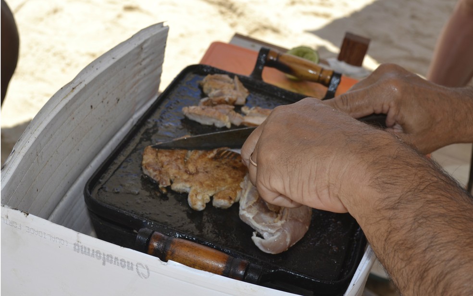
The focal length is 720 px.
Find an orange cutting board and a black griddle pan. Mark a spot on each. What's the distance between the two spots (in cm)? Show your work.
Orange cutting board: at (269, 75), depth ≈ 112.1 cm
Black griddle pan: at (213, 226), depth ≈ 75.7 cm
Gap across the image ≈ 21.2 cm
Depth gap = 112.1 - 75.7 = 36.4 cm
Straight-line distance = sqrt(gap across the image^2 + depth gap^2) = sqrt(21.2^2 + 36.4^2) = 42.1 cm
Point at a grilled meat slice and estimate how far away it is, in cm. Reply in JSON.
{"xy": [196, 175], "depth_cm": 80.1}
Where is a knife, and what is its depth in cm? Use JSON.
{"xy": [236, 137], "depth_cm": 78.9}
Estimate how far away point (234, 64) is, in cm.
112.2
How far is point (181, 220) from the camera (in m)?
0.76
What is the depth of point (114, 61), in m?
0.80
